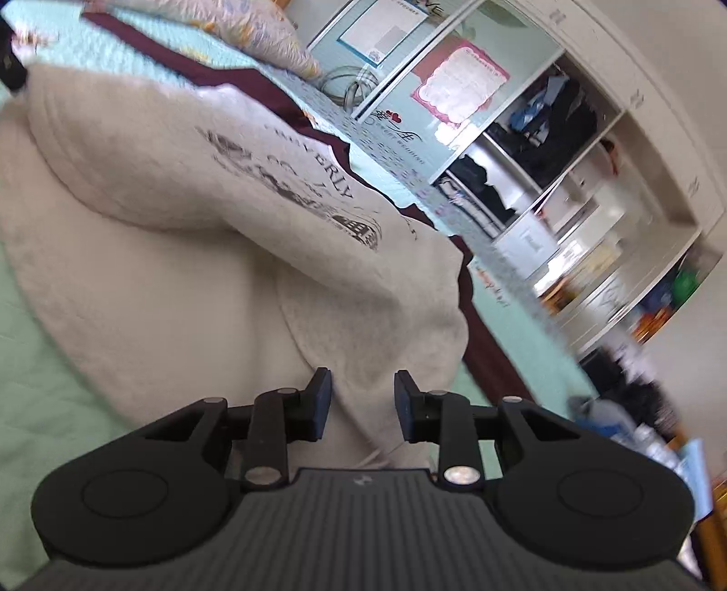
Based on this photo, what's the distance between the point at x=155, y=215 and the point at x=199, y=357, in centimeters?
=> Roughly 7.5 cm in a straight line.
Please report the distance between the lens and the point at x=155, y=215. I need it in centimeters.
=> The depth is 13.9 cm.
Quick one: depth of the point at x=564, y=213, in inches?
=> Looks like 101.4 in.
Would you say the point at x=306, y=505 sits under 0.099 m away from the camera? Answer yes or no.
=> yes
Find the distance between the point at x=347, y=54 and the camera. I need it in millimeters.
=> It's 2147 mm away.
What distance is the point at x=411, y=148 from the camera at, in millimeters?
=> Estimated at 2292 mm.
